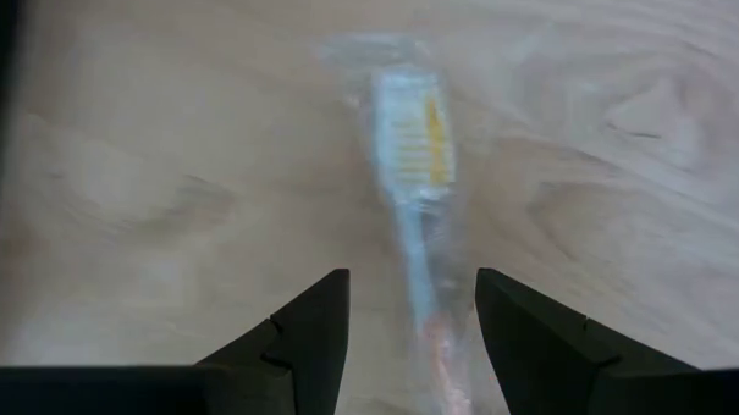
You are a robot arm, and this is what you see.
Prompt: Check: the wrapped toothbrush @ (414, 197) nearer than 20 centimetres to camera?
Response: Yes

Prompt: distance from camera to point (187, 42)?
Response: That's 11.1 centimetres.

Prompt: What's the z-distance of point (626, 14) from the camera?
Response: 10.0 centimetres, roughly.

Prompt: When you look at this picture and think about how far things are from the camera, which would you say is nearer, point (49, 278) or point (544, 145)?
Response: Going with point (544, 145).

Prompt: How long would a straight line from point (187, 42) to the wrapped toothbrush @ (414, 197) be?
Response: It's about 7.7 centimetres.

